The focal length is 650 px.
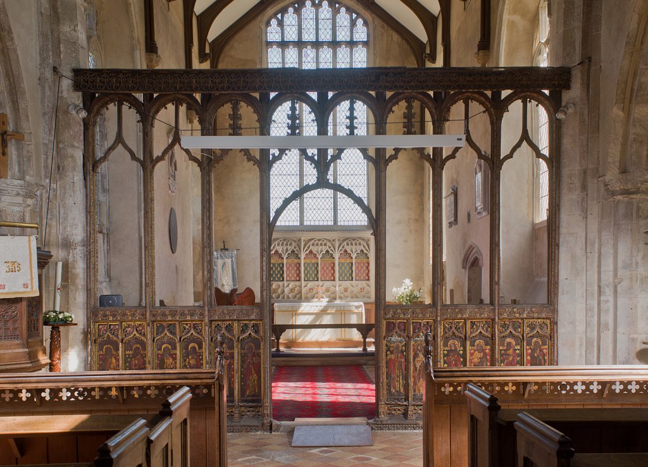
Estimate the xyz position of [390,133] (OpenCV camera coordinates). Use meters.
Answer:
(1.50, -2.25, 14.63)

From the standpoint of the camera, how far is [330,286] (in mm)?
14844

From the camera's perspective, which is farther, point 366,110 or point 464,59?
point 366,110

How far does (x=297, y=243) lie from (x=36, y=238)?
9248 mm

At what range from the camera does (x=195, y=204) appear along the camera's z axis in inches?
561

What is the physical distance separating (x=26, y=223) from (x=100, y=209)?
319 cm

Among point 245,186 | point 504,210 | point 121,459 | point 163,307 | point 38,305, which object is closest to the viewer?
point 121,459

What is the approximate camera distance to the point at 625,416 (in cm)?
327

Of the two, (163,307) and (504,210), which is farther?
(504,210)

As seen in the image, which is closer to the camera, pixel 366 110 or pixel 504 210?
pixel 504 210

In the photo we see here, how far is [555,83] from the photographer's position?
22.9ft

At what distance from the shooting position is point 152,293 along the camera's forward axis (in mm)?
7113

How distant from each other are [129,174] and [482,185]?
5114 millimetres

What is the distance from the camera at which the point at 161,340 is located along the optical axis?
705 cm

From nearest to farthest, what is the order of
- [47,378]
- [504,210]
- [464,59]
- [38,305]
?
1. [47,378]
2. [38,305]
3. [504,210]
4. [464,59]

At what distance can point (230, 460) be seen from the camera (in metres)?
5.82

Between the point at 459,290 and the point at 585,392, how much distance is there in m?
6.71

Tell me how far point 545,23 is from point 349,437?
623 centimetres

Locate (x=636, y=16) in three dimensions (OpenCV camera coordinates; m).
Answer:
(2.82, -1.96, 5.88)

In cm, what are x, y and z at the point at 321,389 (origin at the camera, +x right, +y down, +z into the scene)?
(-4, 212, 885)

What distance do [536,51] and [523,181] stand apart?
1.88 meters

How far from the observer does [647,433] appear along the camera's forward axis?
3.40 metres

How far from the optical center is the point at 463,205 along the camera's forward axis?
11211 millimetres
